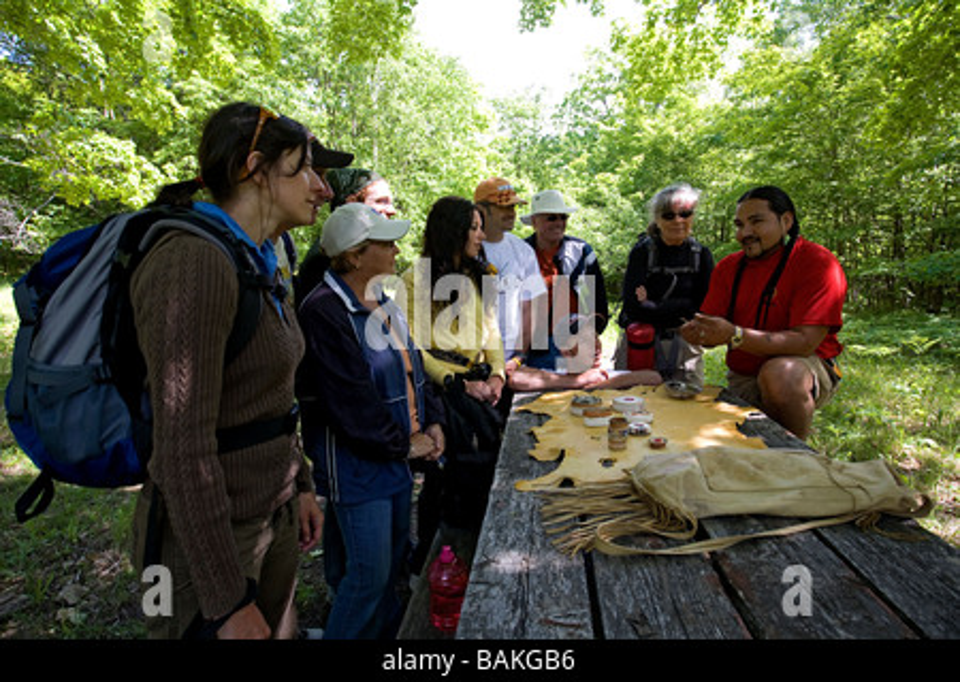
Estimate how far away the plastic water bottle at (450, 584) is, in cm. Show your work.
Edge pixels: (454, 550), (436, 629)
Physical size ≈ 36.1 cm
Size in pixels = sqrt((454 - 436)^2 + (629 - 550)^2) = 81 px
Focal length ≈ 520 px
Distance = focal length * physical size / size in pixels = 520 * 36.1 / 81 = 231.8 cm
